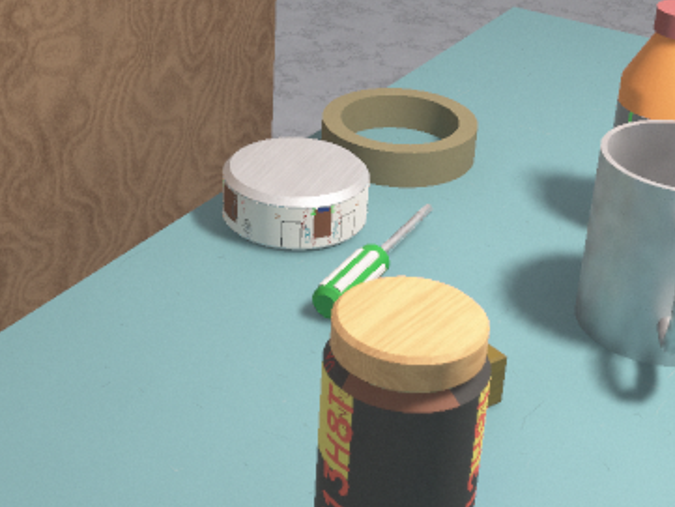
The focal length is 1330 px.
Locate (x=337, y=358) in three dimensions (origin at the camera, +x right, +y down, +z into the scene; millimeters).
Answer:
(0, 37, 472)

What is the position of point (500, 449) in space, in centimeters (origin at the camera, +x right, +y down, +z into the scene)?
(7.3, 8.8, 61.4)

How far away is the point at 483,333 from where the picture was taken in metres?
0.470

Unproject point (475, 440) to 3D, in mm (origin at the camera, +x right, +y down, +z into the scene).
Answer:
(49, 66, 484)

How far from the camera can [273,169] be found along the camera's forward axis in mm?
766

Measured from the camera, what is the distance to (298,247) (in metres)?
0.750

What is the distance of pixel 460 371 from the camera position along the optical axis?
46.2 centimetres

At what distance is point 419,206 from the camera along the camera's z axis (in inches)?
31.91

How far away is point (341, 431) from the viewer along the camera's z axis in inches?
18.80

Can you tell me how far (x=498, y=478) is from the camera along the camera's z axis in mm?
597

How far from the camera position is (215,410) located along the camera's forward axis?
62.6cm

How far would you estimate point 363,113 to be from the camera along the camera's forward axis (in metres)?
0.893
